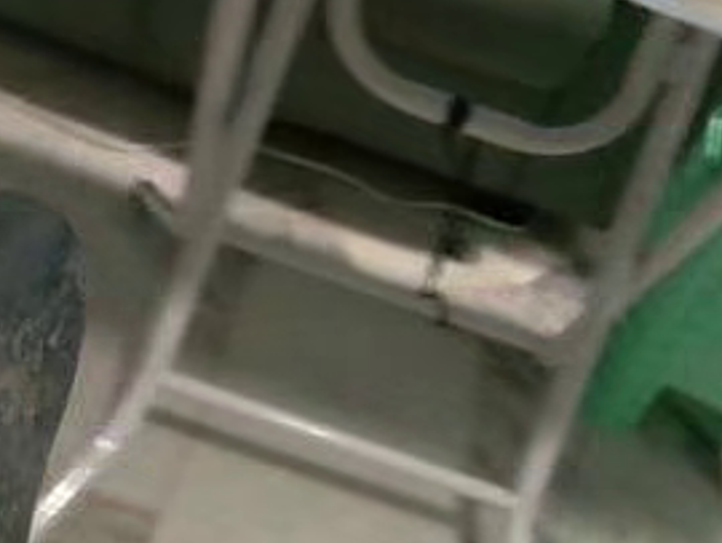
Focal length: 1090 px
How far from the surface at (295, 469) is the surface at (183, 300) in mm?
roughly 245 millimeters

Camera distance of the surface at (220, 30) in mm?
The camera is 793 millimeters from the surface at (220, 30).

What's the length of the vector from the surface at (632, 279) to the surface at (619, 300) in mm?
Best guess: 22 millimeters.

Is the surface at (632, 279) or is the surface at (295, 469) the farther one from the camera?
The farther one is the surface at (295, 469).

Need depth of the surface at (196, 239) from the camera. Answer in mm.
I'd estimate 894 millimeters.

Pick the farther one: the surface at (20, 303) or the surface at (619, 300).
The surface at (619, 300) is the more distant one.

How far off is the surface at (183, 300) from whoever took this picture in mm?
Somewhere near 901 millimeters.

